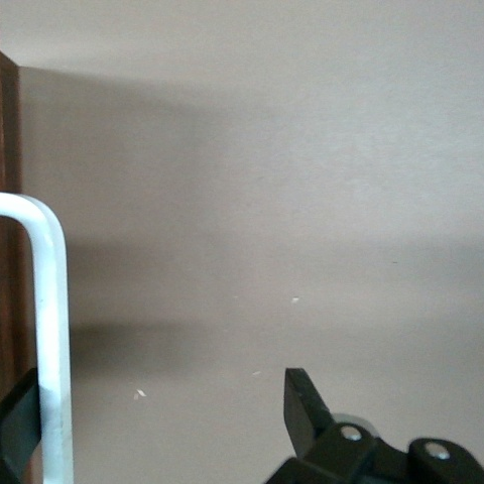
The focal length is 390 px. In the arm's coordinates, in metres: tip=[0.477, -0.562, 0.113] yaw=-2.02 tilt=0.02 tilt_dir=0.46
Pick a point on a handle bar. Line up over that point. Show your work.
Handle bar: pixel (52, 333)
Going straight down, the gripper lands at: (183, 318)
Gap right in the image: about -0.035 m
Gap up in the image: about 0.036 m, ignoring height (the point only appears below the landing spot because of the viewpoint)
Image right, in the arm's axes = (cos(yaw), sin(yaw)) = (cos(-2.02), sin(-2.02)) = (-0.434, -0.901)
Image up, in the arm's axes = (-sin(yaw), cos(yaw)) = (0.901, -0.434)
Move = gap right * image right + gap up * image up = -0.035 * (-0.434, -0.901) + 0.036 * (0.901, -0.434) = (0.048, 0.016) m
New position = tip + move = (0.477, -0.562) + (0.048, 0.016) = (0.525, -0.546) m
Distance to move = sqrt(0.048^2 + 0.016^2) = 0.051 m
Already lined up (within 0.02 m)? 0.051 >= 0.02, so no
